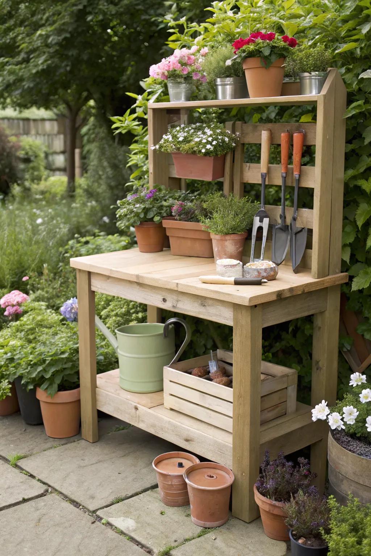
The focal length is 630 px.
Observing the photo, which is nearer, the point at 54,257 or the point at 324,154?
the point at 324,154

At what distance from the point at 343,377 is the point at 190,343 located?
101cm

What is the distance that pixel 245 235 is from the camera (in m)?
2.91

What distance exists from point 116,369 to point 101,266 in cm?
102

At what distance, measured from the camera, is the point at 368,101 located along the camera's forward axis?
2725mm

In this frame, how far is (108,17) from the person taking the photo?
6664 millimetres

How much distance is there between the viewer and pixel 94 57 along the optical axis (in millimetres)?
7301

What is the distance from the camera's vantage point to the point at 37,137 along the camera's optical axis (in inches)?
608

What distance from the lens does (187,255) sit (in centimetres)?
322

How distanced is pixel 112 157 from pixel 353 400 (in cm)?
616

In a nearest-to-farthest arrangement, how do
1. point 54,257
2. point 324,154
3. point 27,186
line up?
point 324,154 < point 54,257 < point 27,186

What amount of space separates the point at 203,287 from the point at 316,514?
96 centimetres

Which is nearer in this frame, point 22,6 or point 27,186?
point 22,6

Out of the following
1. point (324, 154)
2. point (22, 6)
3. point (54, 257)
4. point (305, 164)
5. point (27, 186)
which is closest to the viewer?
point (324, 154)

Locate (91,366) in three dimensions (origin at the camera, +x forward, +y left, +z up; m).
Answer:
(3.36, 0.50, -0.47)

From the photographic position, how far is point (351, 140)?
2879 millimetres

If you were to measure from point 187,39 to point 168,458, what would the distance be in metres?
2.29

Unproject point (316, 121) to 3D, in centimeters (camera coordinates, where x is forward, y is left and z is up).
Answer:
(282, -59, 71)

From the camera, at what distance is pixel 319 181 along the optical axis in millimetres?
2572

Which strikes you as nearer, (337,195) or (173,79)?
(337,195)

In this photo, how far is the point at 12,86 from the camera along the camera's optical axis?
297 inches

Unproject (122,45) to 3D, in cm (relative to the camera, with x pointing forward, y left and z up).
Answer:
(727, 73, 270)

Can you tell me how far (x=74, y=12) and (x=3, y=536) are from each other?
5.78m
